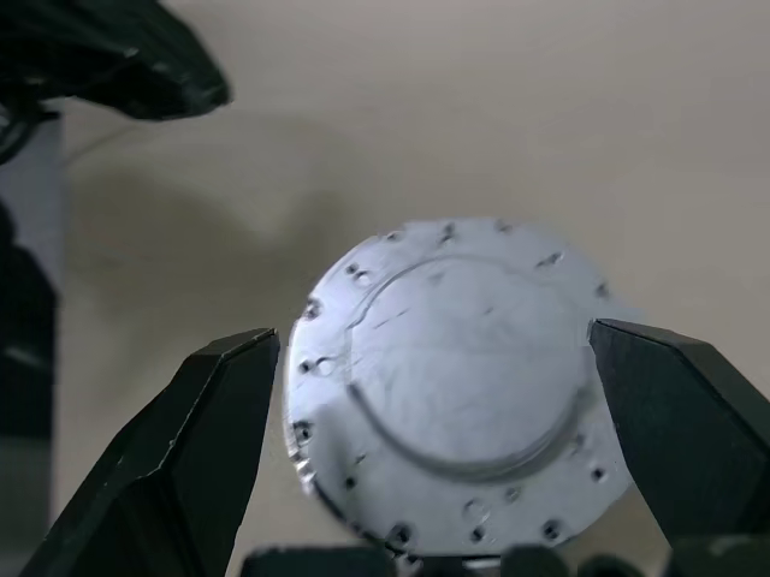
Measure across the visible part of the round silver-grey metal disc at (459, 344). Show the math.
True span: about 7.8 cm
Edges: (454, 554), (463, 219)
Span in pixels = sqrt((463 - 454)^2 + (554 - 219)^2) = 335 px
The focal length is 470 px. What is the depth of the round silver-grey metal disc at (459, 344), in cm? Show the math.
Depth = focal length * true span / span in pixels = 470 * 7.8 / 335 = 10.9 cm
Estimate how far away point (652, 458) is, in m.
0.079
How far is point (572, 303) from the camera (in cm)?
11.0
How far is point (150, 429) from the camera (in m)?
0.062
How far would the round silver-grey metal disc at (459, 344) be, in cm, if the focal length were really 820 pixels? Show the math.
Depth = focal length * true span / span in pixels = 820 * 7.8 / 335 = 19.1 cm
